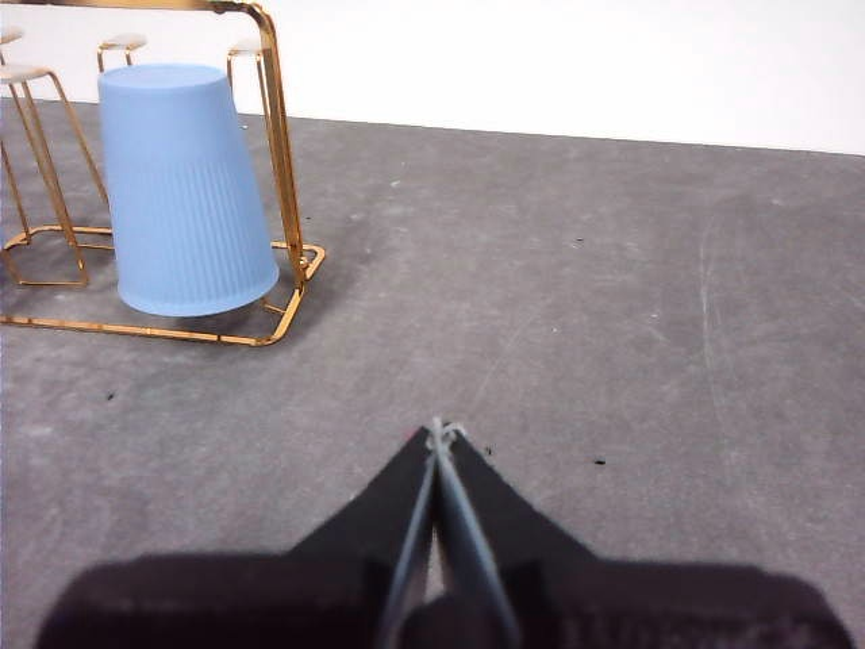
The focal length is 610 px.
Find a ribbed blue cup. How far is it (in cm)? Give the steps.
Position in the image: (193, 253)
Edges: (174, 65), (201, 314)
Size in pixels = sqrt((201 - 174)^2 + (314 - 65)^2) = 250 px
True size ≈ 11.8 cm
Depth = focal length * true size / size in pixels = 610 * 11.8 / 250 = 28.8 cm
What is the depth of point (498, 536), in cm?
8.4
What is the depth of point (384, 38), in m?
0.696
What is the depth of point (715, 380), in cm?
34.4
